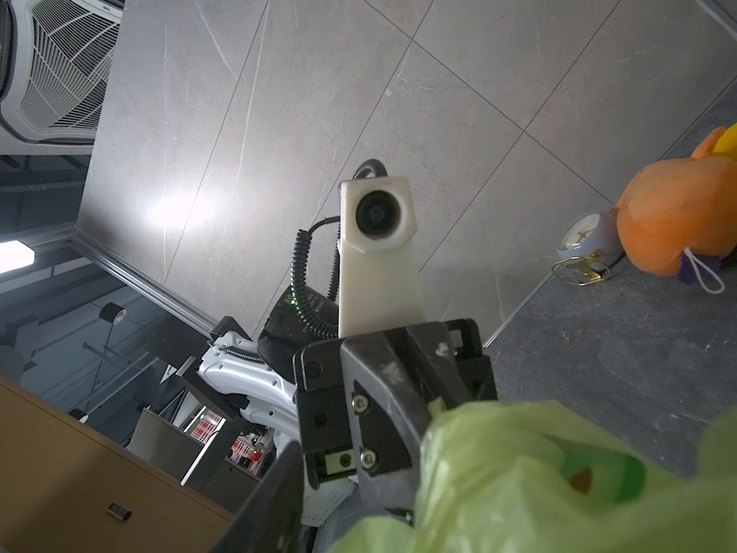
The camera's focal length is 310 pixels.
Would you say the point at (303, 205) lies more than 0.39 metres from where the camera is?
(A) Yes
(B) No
A
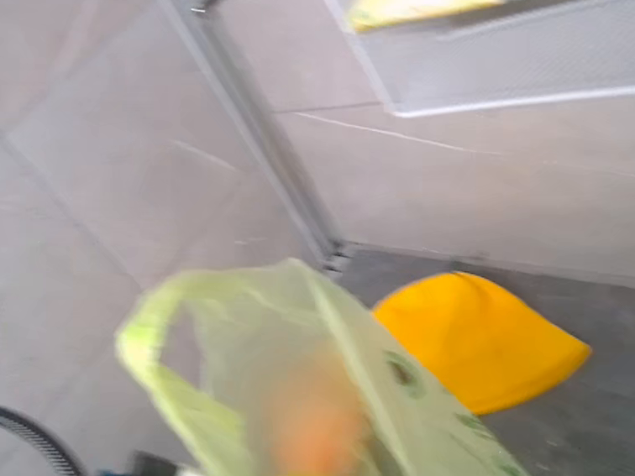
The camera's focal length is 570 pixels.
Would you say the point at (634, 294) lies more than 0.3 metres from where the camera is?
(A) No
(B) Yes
B
